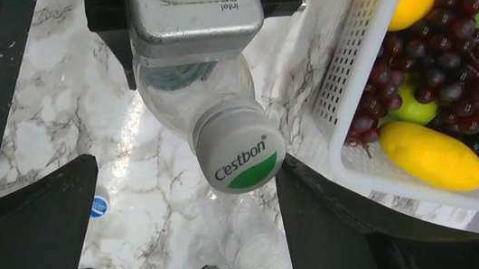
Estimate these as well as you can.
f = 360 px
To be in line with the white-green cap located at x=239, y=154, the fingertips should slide 0.020 meters to the right.
